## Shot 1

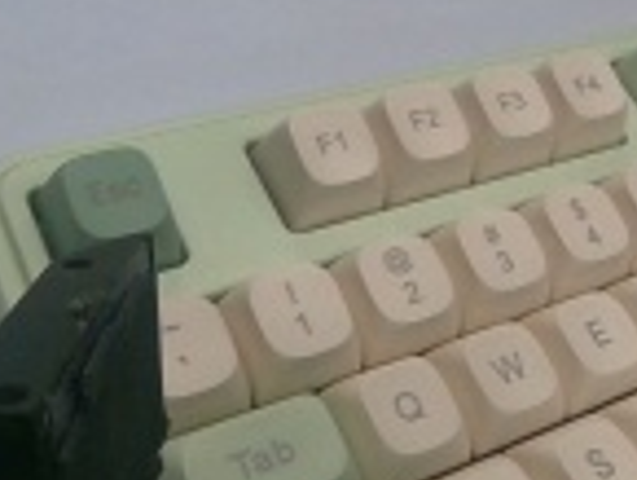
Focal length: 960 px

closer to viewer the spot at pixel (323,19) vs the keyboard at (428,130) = the keyboard at (428,130)
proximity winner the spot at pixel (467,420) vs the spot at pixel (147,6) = the spot at pixel (467,420)
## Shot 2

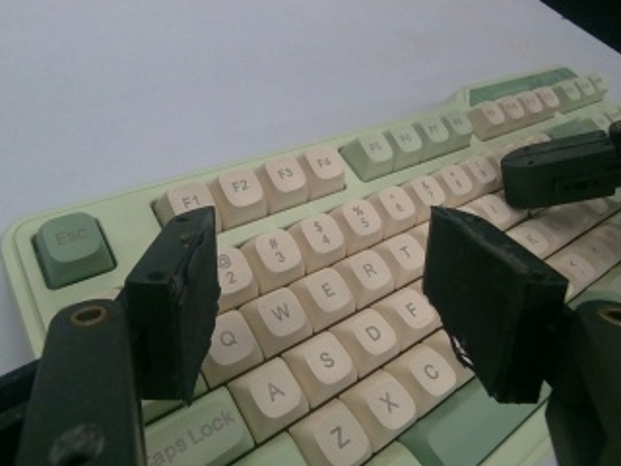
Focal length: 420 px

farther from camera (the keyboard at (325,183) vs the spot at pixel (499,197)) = the spot at pixel (499,197)
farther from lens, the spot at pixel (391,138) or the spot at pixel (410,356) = the spot at pixel (391,138)
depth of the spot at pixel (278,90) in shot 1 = 22.3 cm
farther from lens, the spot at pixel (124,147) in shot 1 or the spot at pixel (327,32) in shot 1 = the spot at pixel (327,32) in shot 1
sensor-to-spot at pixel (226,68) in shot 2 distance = 25.3 cm
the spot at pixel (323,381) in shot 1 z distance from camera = 14.0 cm
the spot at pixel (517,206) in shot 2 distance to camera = 19.3 cm
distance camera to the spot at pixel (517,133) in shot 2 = 23.6 cm
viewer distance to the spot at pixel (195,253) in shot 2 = 8.2 cm
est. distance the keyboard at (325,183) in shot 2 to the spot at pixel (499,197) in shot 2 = 8.5 cm
